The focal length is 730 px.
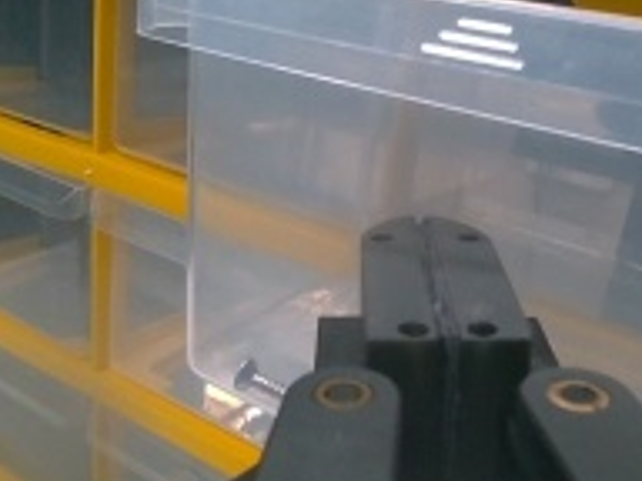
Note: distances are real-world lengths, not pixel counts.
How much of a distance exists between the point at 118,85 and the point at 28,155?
2.26 inches

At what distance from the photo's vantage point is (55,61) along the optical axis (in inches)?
11.38

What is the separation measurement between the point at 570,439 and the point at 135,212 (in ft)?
0.736

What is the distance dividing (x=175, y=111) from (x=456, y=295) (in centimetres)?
18.5

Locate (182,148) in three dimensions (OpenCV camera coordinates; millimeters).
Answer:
(-48, -32, 258)

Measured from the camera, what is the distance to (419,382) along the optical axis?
83mm

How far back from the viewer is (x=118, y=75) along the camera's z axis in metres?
0.265

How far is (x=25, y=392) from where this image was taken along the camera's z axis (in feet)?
1.079

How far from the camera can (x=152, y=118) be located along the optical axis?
262mm

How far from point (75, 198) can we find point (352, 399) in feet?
0.755

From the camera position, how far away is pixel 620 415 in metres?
0.067

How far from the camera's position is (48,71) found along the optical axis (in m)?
0.293

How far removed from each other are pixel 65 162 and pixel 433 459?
0.772 ft

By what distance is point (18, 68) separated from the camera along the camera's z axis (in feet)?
1.001

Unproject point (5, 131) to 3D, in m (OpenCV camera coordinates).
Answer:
(-0.128, -0.044, 0.302)

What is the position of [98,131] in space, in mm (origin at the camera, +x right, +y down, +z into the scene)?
(-82, -40, 273)

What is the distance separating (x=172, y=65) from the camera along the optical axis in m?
0.251
